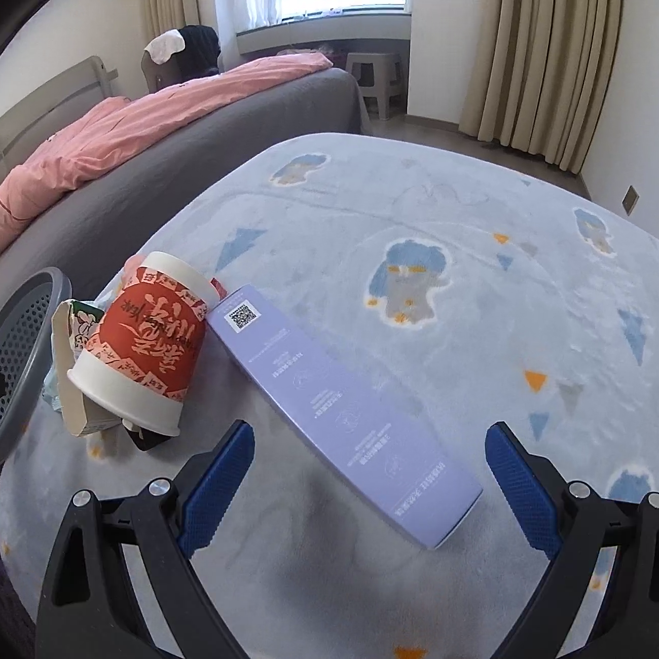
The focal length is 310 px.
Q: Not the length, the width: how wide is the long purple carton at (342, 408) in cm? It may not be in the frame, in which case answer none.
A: 3.4 centimetres.
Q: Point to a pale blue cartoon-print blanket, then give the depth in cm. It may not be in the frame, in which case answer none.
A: (472, 213), 26.3 centimetres
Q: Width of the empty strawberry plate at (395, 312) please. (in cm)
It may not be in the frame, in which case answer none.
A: none
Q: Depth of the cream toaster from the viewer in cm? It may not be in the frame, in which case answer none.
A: none
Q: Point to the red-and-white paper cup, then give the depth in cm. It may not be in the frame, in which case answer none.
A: (142, 350), 11.3 centimetres
